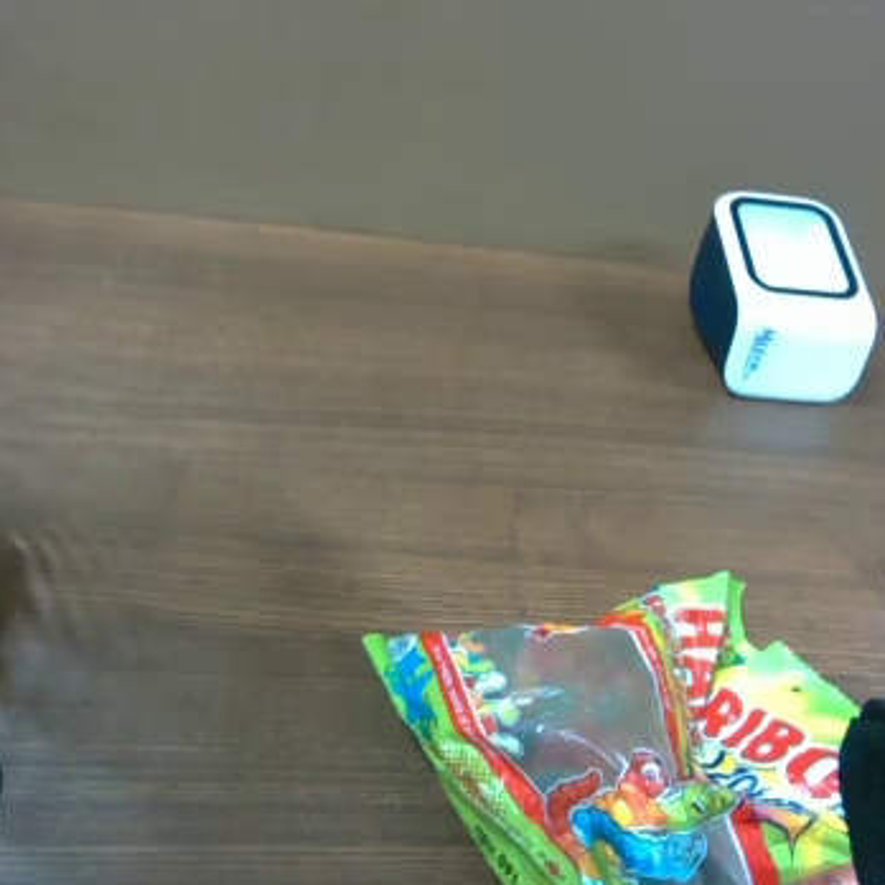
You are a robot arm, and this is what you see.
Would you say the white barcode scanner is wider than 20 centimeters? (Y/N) N
